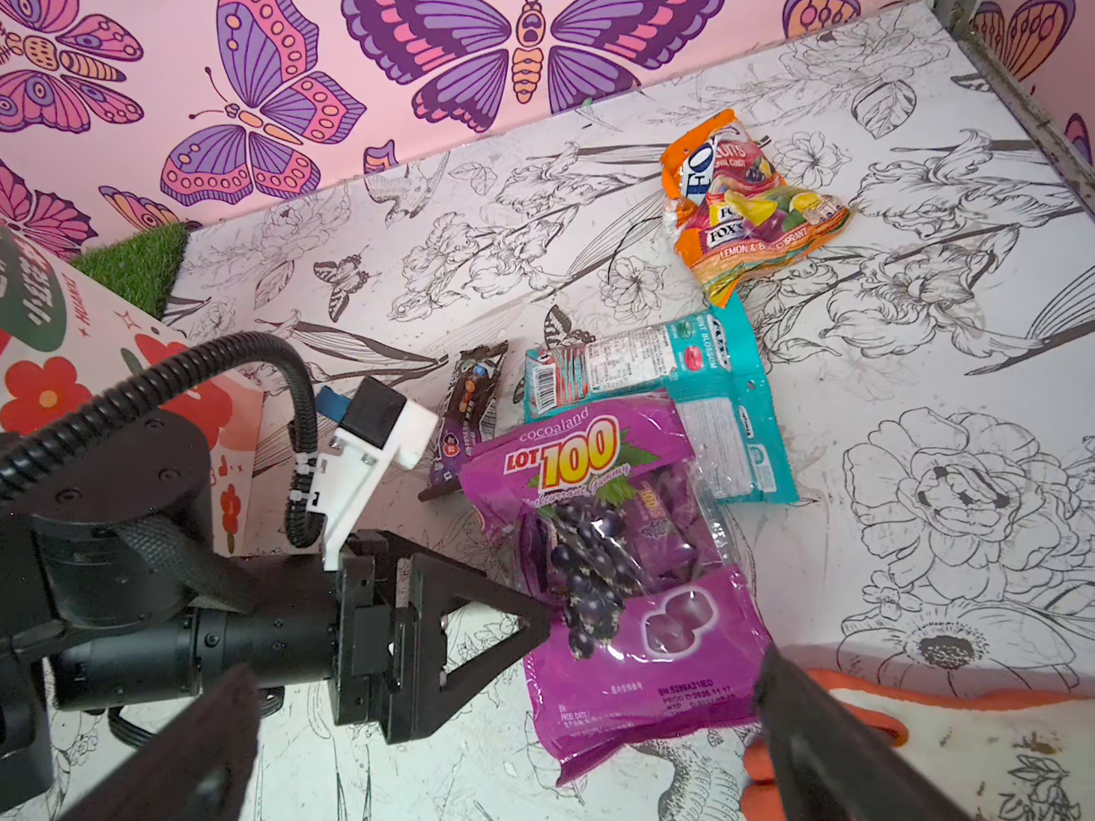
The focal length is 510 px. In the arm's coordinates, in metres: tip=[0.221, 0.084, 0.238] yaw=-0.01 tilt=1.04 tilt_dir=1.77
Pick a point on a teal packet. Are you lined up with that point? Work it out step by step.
Teal packet: pixel (696, 355)
Where the gripper would land if it went straight down: (635, 721)
Offset right in the picture ≈ 0.062 m
Offset up in the picture ≈ 0.198 m
Picture right, in the arm's axes = (cos(yaw), sin(yaw)) = (cos(-0.01), sin(-0.01)) = (1.000, -0.010)
Picture up, in the arm's axes = (-sin(yaw), cos(yaw)) = (0.010, 1.000)
Move = offset right × picture right + offset up × picture up = 0.062 × (1.000, -0.010) + 0.198 × (0.010, 1.000) = (0.064, 0.197) m
Goal = tip + move = (0.221, 0.084) + (0.064, 0.197) = (0.285, 0.281) m
Length of the move = √(0.064² + 0.197²) = 0.207 m
Lined up (within 0.02 m)? 0.207 ≥ 0.02, so no
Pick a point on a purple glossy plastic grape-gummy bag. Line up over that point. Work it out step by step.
Purple glossy plastic grape-gummy bag: pixel (587, 486)
Where the gripper would land if it went straight down: (635, 721)
Offset right in the picture ≈ -0.008 m
Offset up in the picture ≈ 0.098 m
Picture right, in the arm's axes = (cos(yaw), sin(yaw)) = (cos(-0.01), sin(-0.01)) = (1.000, -0.010)
Picture up, in the arm's axes = (-sin(yaw), cos(yaw)) = (0.010, 1.000)
Move = offset right × picture right + offset up × picture up = -0.008 × (1.000, -0.010) + 0.098 × (0.010, 1.000) = (-0.007, 0.098) m
Goal = tip + move = (0.221, 0.084) + (-0.007, 0.098) = (0.214, 0.182) m
Length of the move = √((-0.007)² + 0.098²) = 0.098 m
Lined up to begin with (within 0.02 m)? 0.098 ≥ 0.02, so no
